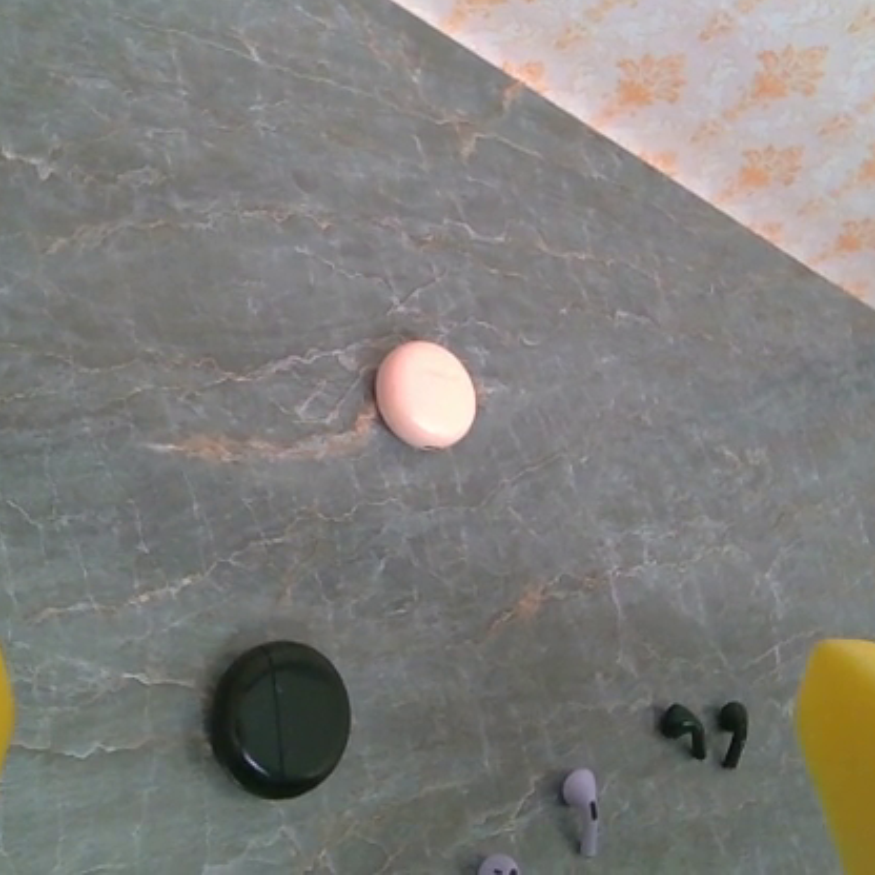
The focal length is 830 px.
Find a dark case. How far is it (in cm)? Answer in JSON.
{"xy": [282, 718], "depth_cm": 26.9}
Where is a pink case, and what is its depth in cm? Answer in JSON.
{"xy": [423, 390], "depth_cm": 36.2}
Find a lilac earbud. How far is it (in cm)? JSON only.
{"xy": [581, 808], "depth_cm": 34.1}
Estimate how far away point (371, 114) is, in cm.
44.1
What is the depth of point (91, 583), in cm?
26.8
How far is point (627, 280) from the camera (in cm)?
53.2
